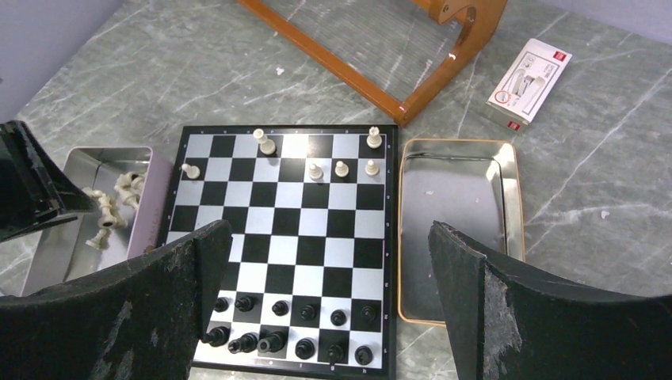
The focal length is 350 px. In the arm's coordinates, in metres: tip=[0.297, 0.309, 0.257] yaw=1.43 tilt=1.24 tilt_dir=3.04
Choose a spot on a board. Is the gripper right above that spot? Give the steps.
Board: at (314, 257)
Going straight down, the gripper lands at: (362, 284)
Error right in the picture ≈ -0.051 m
Error up in the picture ≈ 0.028 m
Picture right, in the arm's axes = (cos(yaw), sin(yaw)) = (cos(1.43), sin(1.43)) = (0.140, 0.990)
Picture up, in the arm's axes = (-sin(yaw), cos(yaw)) = (-0.990, 0.140)
Move = error right × picture right + error up × picture up = -0.051 × (0.140, 0.990) + 0.028 × (-0.990, 0.140) = (-0.035, -0.047) m
Goal = tip + move = (0.297, 0.309) + (-0.035, -0.047) = (0.262, 0.262) m
Length of the move = √((-0.035)² + (-0.047)²) = 0.059 m
Lined up (within 0.02 m)? 0.059 ≥ 0.02, so no
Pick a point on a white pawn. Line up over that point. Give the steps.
White pawn: at (374, 140)
Going straight down, the gripper lands at: (362, 284)
Error right in the picture ≈ 0.018 m
Error up in the picture ≈ 0.162 m
Picture right, in the arm's axes = (cos(yaw), sin(yaw)) = (cos(1.43), sin(1.43)) = (0.140, 0.990)
Picture up, in the arm's axes = (-sin(yaw), cos(yaw)) = (-0.990, 0.140)
Move = error right × picture right + error up × picture up = 0.018 × (0.140, 0.990) + 0.162 × (-0.990, 0.140) = (-0.158, 0.041) m
Goal = tip + move = (0.297, 0.309) + (-0.158, 0.041) = (0.139, 0.350) m
Length of the move = √((-0.158)² + 0.041²) = 0.163 m
Lined up before moving (within 0.02 m)? 0.163 ≥ 0.02, so no
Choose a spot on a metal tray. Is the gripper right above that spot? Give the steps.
Metal tray: at (458, 178)
Going straight down, the gripper lands at: (362, 284)
Error right in the picture ≈ 0.114 m
Error up in the picture ≈ 0.120 m
Picture right, in the arm's axes = (cos(yaw), sin(yaw)) = (cos(1.43), sin(1.43)) = (0.140, 0.990)
Picture up, in the arm's axes = (-sin(yaw), cos(yaw)) = (-0.990, 0.140)
Move = error right × picture right + error up × picture up = 0.114 × (0.140, 0.990) + 0.120 × (-0.990, 0.140) = (-0.103, 0.130) m
Goal = tip + move = (0.297, 0.309) + (-0.103, 0.130) = (0.194, 0.439) m
Length of the move = √((-0.103)² + 0.130²) = 0.166 m
Lined up (within 0.02 m)? 0.166 ≥ 0.02, so no
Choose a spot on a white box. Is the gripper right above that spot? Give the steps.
White box: at (519, 95)
Going straight down, the gripper lands at: (362, 284)
Error right in the picture ≈ 0.187 m
Error up in the picture ≈ 0.206 m
Picture right, in the arm's axes = (cos(yaw), sin(yaw)) = (cos(1.43), sin(1.43)) = (0.140, 0.990)
Picture up, in the arm's axes = (-sin(yaw), cos(yaw)) = (-0.990, 0.140)
Move = error right × picture right + error up × picture up = 0.187 × (0.140, 0.990) + 0.206 × (-0.990, 0.140) = (-0.178, 0.214) m
Goal = tip + move = (0.297, 0.309) + (-0.178, 0.214) = (0.119, 0.523) m
Length of the move = √((-0.178)² + 0.214²) = 0.278 m
Lined up (within 0.02 m)? 0.278 ≥ 0.02, so no
